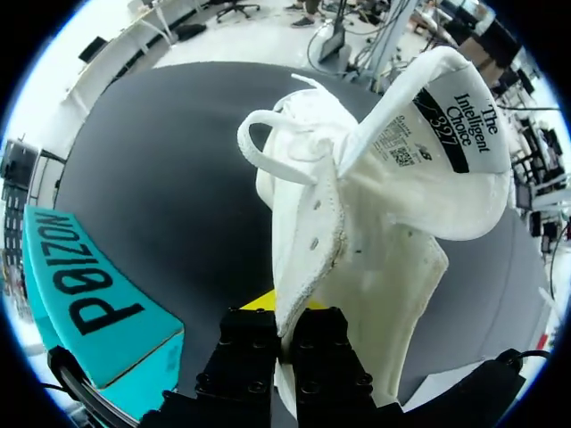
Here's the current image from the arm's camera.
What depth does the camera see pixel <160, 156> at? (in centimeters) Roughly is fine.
21 centimeters
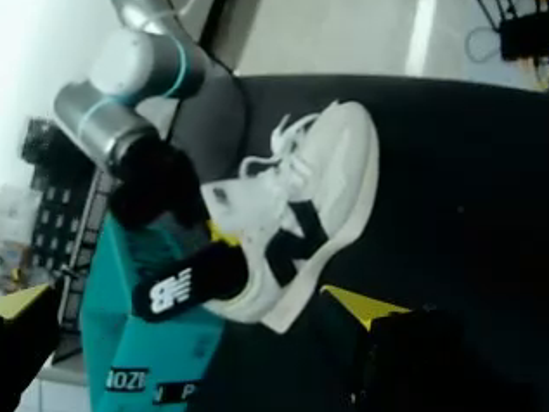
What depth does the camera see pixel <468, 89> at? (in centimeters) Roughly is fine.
30 centimeters
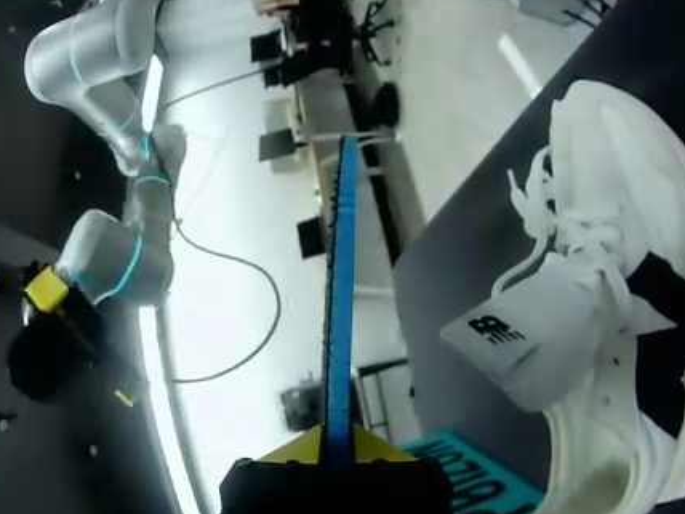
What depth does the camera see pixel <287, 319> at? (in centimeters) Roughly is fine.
299 centimeters
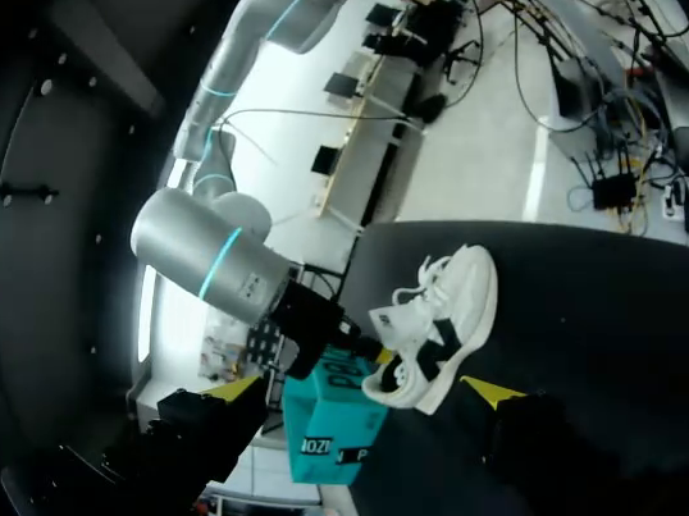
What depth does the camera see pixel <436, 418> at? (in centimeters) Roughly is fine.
37 centimeters
